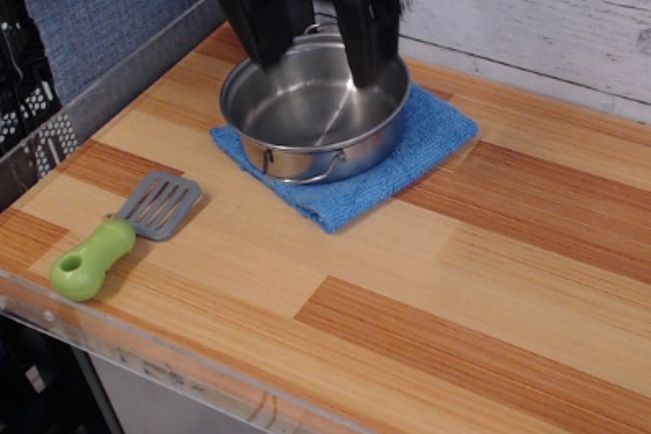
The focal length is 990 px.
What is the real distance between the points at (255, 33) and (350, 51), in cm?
5.6
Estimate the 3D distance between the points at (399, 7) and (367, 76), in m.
0.036
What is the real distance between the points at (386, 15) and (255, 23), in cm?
7.3
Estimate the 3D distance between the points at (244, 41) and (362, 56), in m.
0.067
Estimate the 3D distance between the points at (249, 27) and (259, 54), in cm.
1.5
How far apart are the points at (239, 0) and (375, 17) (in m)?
0.067
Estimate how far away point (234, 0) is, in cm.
43.3
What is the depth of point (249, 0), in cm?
43.9
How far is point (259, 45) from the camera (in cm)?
45.3
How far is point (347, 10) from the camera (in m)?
0.402
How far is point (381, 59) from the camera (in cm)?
43.9
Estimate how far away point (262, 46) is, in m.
0.455
